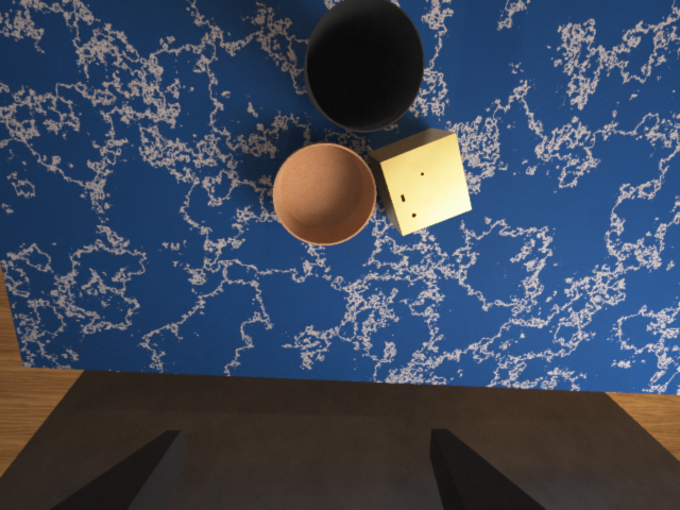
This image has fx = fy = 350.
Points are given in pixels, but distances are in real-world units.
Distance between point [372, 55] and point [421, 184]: 15 cm
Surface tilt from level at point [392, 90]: 88 degrees
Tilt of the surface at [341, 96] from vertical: 90 degrees
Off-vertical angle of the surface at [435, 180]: 90 degrees
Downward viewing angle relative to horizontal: 66 degrees
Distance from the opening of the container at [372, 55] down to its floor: 16 cm
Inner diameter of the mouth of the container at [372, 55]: 9 cm
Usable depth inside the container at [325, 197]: 5 cm
